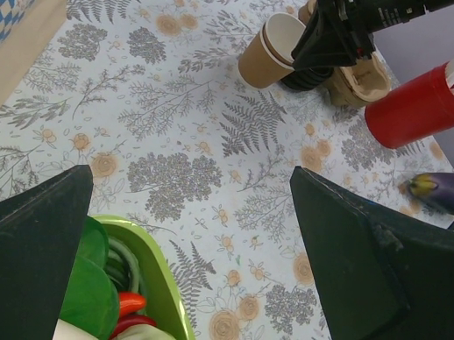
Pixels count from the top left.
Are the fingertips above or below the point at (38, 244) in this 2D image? Above.
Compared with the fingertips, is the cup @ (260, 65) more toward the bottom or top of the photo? Top.
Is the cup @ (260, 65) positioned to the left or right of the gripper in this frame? Right.
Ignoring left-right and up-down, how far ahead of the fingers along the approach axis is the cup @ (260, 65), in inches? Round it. 13in.
